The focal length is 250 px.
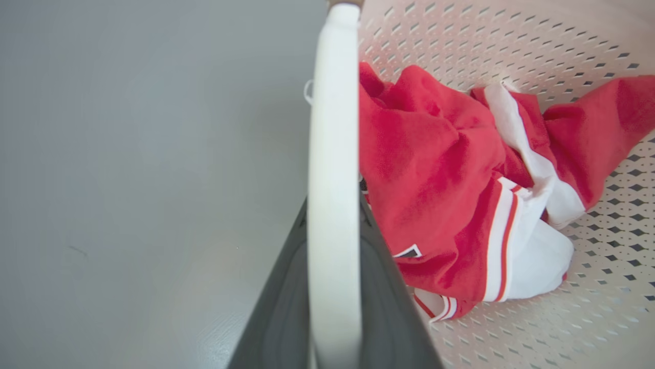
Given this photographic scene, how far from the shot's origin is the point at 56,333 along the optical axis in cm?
17.9
